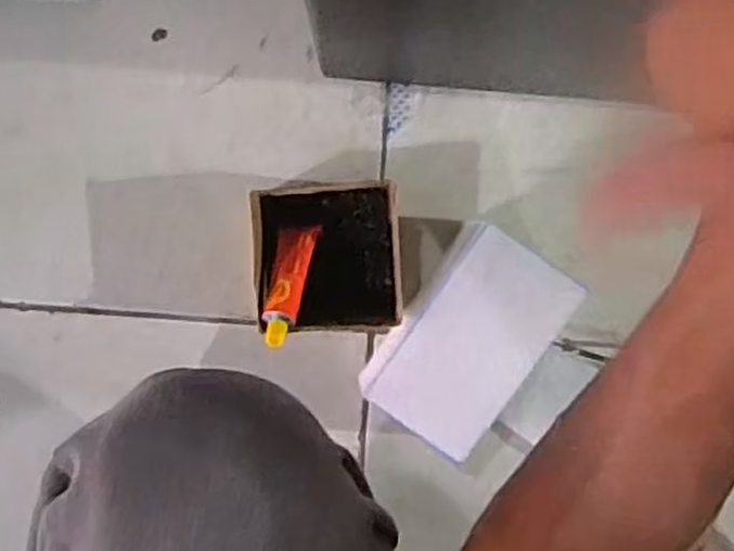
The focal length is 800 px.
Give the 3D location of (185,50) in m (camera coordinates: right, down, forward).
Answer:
(-0.129, -0.160, 0.563)

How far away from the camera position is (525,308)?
1.671 ft

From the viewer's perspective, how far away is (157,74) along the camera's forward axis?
1.852 feet

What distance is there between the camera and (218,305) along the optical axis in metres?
0.58

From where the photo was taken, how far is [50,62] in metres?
0.56

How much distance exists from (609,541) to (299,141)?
1.225ft

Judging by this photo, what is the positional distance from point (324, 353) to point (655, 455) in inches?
13.79

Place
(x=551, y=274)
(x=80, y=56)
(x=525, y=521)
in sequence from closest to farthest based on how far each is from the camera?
(x=525, y=521) → (x=551, y=274) → (x=80, y=56)

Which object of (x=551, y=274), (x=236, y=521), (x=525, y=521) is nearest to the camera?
(x=236, y=521)

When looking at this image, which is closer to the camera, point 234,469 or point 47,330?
point 234,469

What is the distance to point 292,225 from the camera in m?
0.55

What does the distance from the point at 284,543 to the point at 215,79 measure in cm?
40.3

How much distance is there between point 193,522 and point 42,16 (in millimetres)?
447

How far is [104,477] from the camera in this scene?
247mm

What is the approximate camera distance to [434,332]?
1.688ft

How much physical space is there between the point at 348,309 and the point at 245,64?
0.618 ft

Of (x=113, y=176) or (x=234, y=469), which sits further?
(x=113, y=176)

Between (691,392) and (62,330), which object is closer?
(691,392)

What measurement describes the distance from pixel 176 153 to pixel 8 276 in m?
0.15

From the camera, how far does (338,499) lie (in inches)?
10.05

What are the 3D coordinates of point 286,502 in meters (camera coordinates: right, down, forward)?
(-0.024, 0.069, 0.242)

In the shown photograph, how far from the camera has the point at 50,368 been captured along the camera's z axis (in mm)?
573

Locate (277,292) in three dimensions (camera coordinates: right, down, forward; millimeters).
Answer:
(-58, 11, 513)
